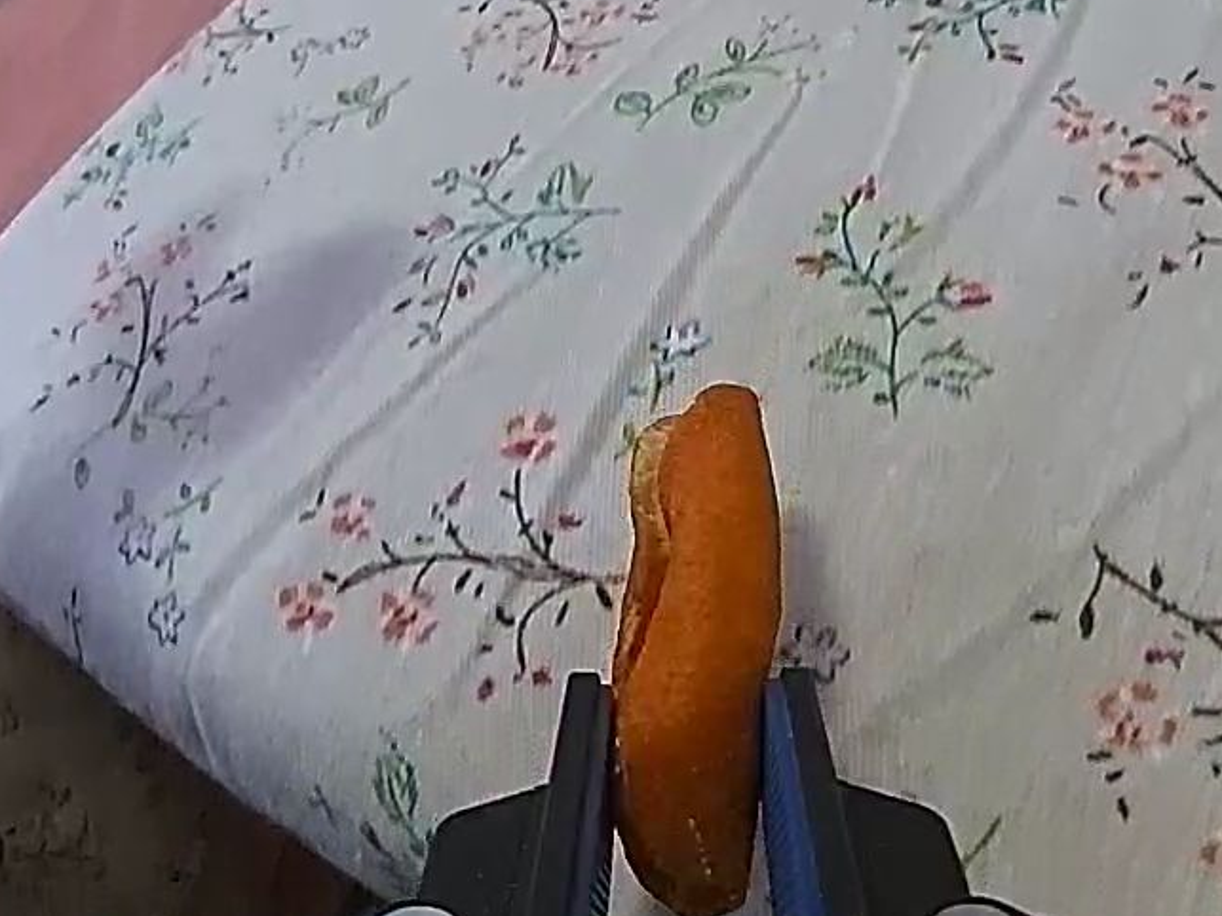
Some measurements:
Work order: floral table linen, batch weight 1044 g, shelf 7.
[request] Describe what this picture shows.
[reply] A gripper is holding a long, rounded orange-brown object above or against a white cloth patterned with flowers and leafy sprigs.
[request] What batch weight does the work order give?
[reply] 1044 g
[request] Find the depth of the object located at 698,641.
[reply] roughly 12.2 centimetres
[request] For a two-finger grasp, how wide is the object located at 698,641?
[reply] roughly 1.8 centimetres
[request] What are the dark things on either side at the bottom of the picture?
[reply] They are the two jaws of a gripper.
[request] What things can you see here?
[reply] There is a long orange-brown object, a gripper with two jaws, and a pale cloth with a floral print.
